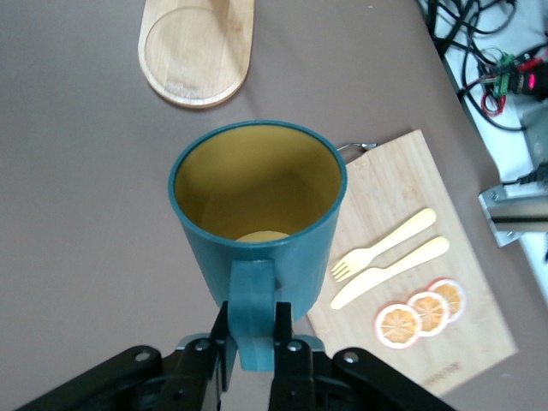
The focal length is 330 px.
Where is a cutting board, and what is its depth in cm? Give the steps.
Position in the image: (395, 180)
Endpoints: (308, 315), (469, 244)
Span in pixels = √((469 − 308)² + (315 − 244)²) = 176 px
Real span ≈ 23.9 cm
Depth = focal length × real span / span in pixels = 330 × 23.9 / 176 = 44.8 cm
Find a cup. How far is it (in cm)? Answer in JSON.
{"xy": [258, 187], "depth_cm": 21.6}
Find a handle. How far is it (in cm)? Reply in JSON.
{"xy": [425, 217], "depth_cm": 43.0}
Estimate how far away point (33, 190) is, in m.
0.388
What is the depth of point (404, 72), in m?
0.463
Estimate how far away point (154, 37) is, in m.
0.407
